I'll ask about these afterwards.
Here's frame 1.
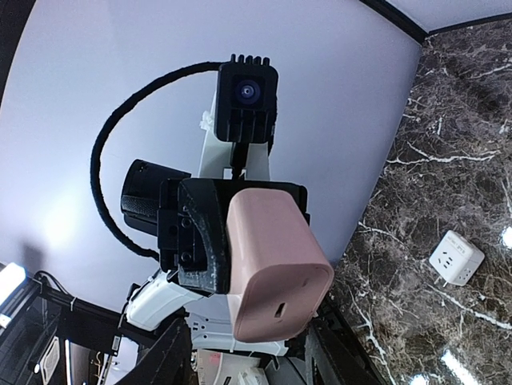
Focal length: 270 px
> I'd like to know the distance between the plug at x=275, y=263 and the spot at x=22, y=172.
71.1 cm.
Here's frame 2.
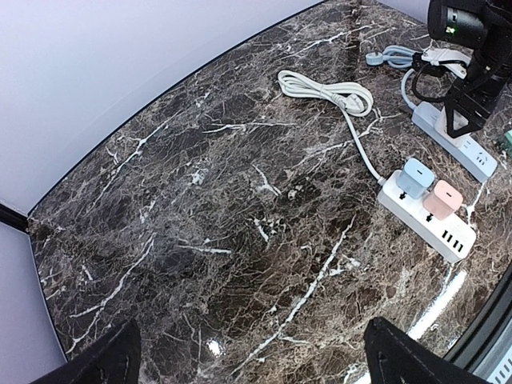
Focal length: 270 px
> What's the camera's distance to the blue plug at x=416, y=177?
30.1 cm.
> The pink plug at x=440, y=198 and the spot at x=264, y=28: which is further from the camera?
The spot at x=264, y=28.
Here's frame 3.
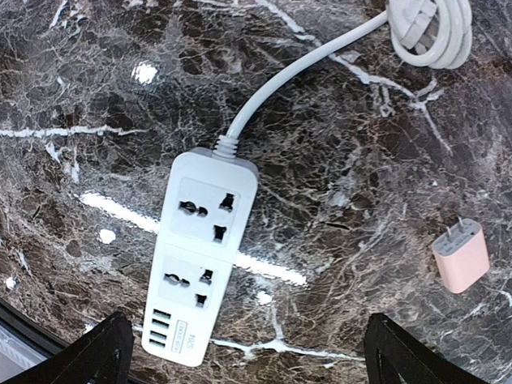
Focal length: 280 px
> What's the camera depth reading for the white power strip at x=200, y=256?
15.9 cm.
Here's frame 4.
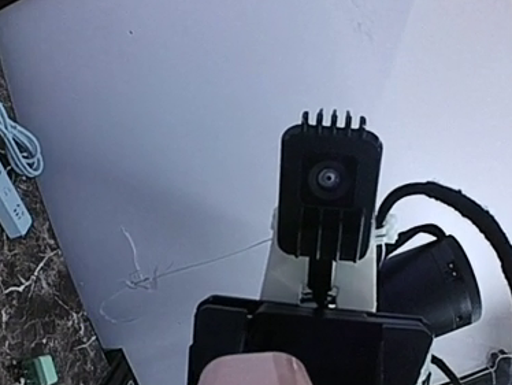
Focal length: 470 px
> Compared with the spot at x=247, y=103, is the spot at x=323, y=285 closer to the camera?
Yes.
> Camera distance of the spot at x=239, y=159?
81.4 cm.
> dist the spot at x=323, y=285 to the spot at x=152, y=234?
68.1 cm.
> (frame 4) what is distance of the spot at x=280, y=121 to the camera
80.4 cm.
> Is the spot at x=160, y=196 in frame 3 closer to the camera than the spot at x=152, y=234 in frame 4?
Yes.
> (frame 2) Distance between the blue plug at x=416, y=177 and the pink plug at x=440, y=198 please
4.1 cm.
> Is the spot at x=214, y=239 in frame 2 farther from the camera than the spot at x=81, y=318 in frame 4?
No.
